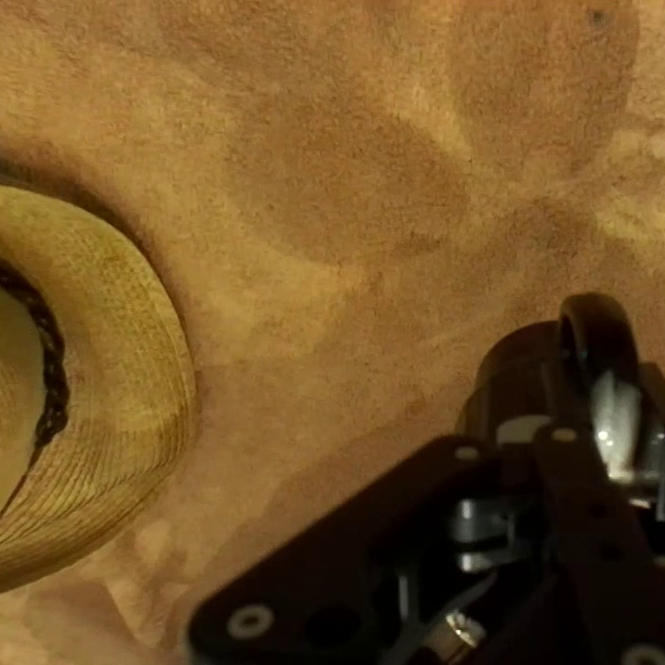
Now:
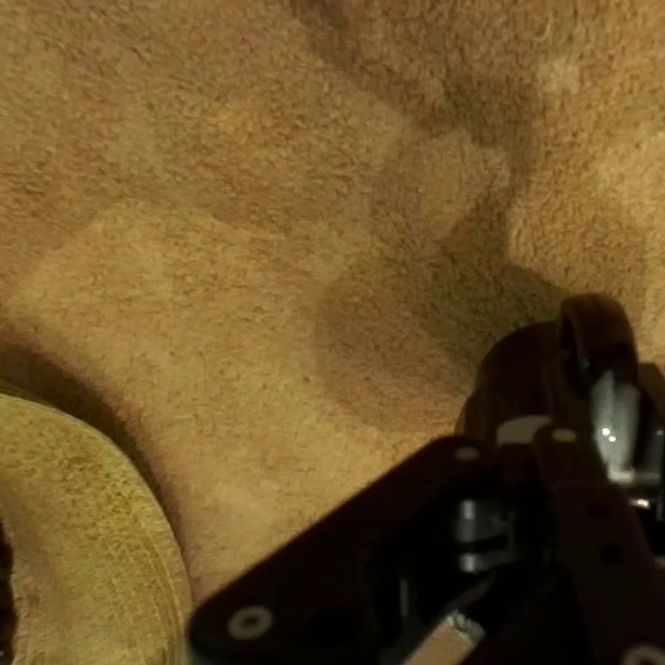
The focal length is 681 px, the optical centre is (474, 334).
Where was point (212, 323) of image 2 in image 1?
[201, 161]
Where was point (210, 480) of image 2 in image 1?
[205, 288]
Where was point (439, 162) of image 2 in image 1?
[356, 38]
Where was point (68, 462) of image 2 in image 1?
[103, 261]
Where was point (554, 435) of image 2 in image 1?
on the gripper
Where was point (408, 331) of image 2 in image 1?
[342, 169]
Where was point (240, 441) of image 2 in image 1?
[225, 257]
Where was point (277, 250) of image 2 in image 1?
[245, 104]
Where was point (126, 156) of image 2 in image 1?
[137, 32]
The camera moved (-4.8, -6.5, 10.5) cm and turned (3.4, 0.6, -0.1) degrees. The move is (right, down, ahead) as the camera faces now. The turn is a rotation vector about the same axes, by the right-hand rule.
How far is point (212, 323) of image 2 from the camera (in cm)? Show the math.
Match in image 1: (201, 161)
Lens distortion: small
Corrected for the turn = (201, 161) rotated by (-3.4, -0.6, 0.1) degrees = (197, 202)
Disparity in y = 202 - 323 = -121 px
Pixels from centre = 202 - 334 = -132 px
Depth = (focal length × move down - pixels from centre × move ahead) / disparity = (681 × (-6.5) - (-132) × 10.5) / (-121) = (-4426.5 - (-1386)) / (-121) = -3040.5 / (-121) = 25.1 cm
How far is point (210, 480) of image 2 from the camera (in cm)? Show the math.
Match in image 1: (205, 288)
Lens distortion: small
Corrected for the turn = (205, 288) rotated by (-3.4, -0.6, 0.1) degrees = (197, 328)
Disparity in y = 328 - 480 = -152 px
Pixels from centre = 328 - 334 = -6 px
Depth = (focal length × move down - pixels from centre × move ahead) / disparity = (681 × (-6.5) - (-6) × 10.5) / (-152) = (-4426.5 - (-63)) / (-152) = -4363.5 / (-152) = 28.7 cm
